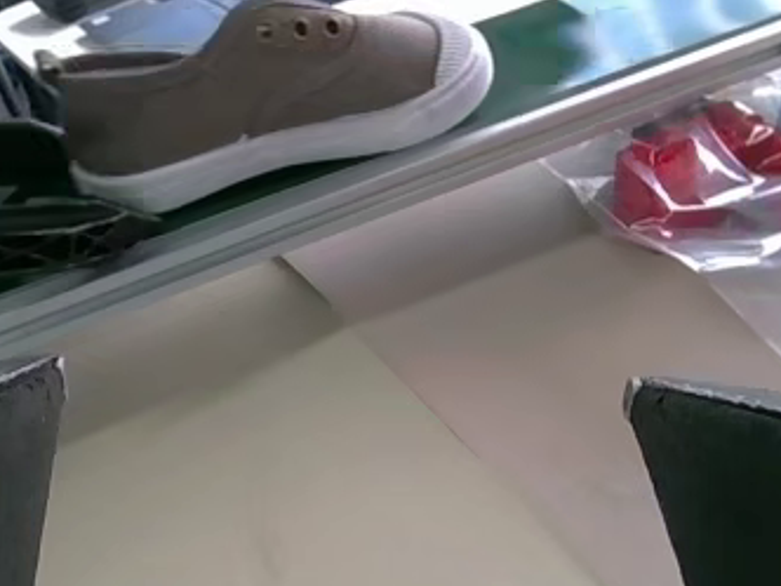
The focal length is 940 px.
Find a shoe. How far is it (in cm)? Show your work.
Pixel: (297, 83)
Edges: (69, 143), (478, 33)
Apparent size = √((478 - 69)² + (143 - 33)²) = 424 px
Real size ≈ 15.9 cm
Distance = focal length · real size / apparent size = 940 · 15.9 / 424 = 35.2 cm
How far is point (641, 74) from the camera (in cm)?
37.3
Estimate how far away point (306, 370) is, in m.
0.370
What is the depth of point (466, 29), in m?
0.358
